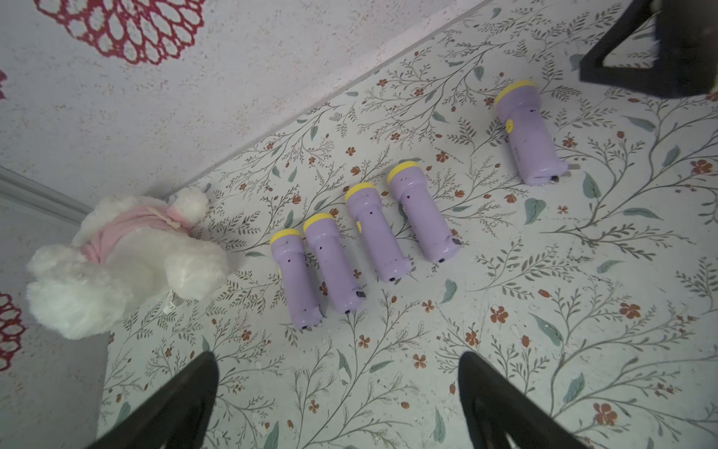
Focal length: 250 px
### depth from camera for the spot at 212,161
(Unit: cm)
about 54.9 cm

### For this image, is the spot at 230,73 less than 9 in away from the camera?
no

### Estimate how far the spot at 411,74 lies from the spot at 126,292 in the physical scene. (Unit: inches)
about 19.5 in

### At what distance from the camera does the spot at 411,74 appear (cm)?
about 43.1 cm

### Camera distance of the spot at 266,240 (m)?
about 0.399 m

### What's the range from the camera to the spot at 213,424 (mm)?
about 313 mm

